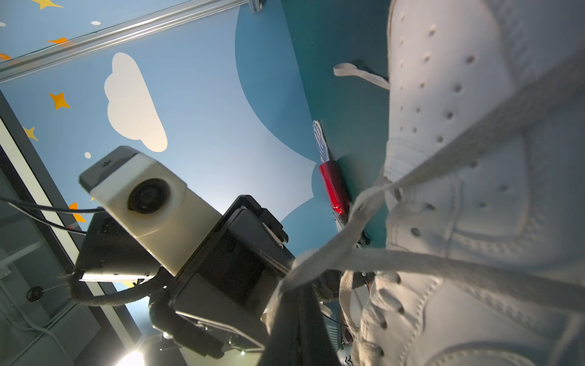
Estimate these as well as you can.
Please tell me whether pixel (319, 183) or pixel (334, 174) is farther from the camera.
pixel (319, 183)

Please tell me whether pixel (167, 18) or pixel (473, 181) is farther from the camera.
pixel (167, 18)

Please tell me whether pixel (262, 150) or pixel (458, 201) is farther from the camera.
pixel (262, 150)

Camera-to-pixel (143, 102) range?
69 centimetres

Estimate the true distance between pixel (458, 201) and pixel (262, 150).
72 centimetres

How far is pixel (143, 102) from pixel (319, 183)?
67 centimetres

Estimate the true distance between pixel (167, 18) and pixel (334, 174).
66 centimetres

